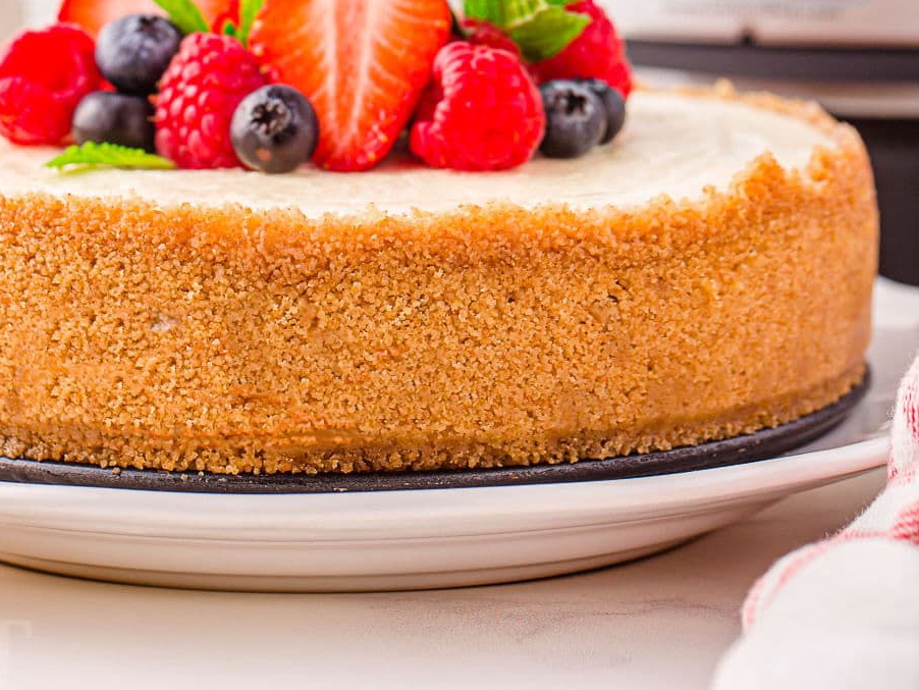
**Question:** How far away from the viewer does the raspberry at pixel 204,100 sit?
a: 40 cm
b: 27 cm
c: 59 cm
d: 87 cm
**Answer:** c

**Question:** Of the cheesecake side at pixel 313,315 and the surface at 904,189, is the latter farther from the camera?
a: No
b: Yes
**Answer:** b

**Question:** how far away is the surface at 47,276 from the camera in this shot
a: 22 cm
b: 13 cm
c: 56 cm
d: 35 cm
**Answer:** c

**Question:** What distance separates the halved strawberry at pixel 355,47 from the camera?
a: 125 cm
b: 60 cm
**Answer:** b

**Question:** How far away from the viewer does the surface at 878,27 sit?
a: 44 cm
b: 187 cm
c: 71 cm
d: 115 cm
**Answer:** c

